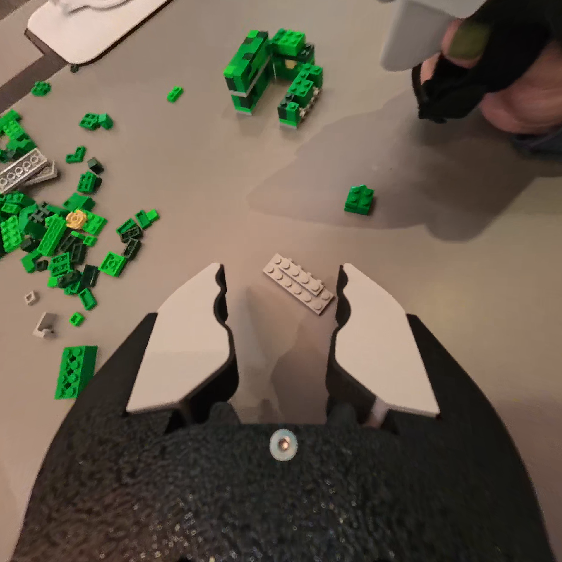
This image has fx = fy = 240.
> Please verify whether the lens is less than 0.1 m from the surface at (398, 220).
No.
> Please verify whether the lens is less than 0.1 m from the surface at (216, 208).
No.
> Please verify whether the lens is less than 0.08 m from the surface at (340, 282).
No.
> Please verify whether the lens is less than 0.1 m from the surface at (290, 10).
No.
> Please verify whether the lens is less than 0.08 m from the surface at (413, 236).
No.
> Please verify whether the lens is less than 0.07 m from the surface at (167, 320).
No.
